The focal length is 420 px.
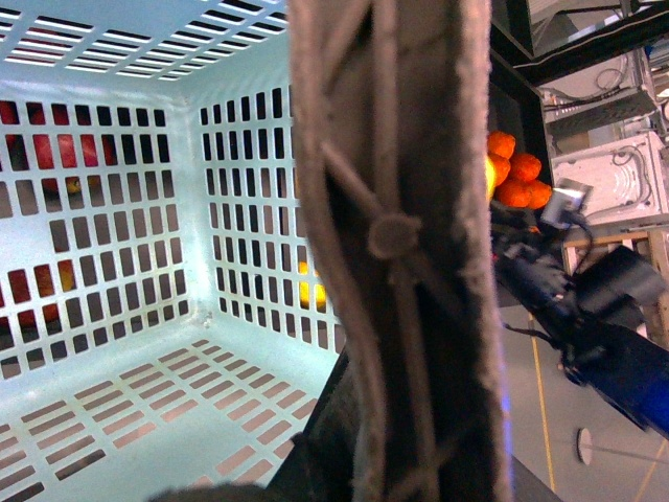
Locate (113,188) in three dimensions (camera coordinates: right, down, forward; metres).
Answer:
(-0.159, -0.049, 0.299)

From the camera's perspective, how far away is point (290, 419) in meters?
0.264

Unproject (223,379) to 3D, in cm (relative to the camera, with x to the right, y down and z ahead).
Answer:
(-8.1, 8.9, 30.3)

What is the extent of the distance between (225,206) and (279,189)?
0.199ft

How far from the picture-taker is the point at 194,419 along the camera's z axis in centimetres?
26.5

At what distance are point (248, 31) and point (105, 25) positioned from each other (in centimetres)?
7.1

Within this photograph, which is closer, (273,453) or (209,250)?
(273,453)

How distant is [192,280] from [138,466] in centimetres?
15.7

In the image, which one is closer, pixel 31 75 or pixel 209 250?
pixel 31 75

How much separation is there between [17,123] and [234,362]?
0.692 ft

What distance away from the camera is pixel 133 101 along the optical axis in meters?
0.300

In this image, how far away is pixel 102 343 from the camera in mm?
307

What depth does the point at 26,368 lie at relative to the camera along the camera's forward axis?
0.270 meters

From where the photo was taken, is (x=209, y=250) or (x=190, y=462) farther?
(x=209, y=250)

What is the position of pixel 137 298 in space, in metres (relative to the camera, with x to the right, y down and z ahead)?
(-0.153, 0.033, 0.324)

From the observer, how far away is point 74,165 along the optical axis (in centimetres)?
27.6

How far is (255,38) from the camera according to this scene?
9.48 inches

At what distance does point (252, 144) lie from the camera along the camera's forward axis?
0.291 m

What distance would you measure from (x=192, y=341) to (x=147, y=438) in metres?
0.108

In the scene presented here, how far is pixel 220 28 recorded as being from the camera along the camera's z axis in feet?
0.726

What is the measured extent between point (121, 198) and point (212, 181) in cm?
6.8
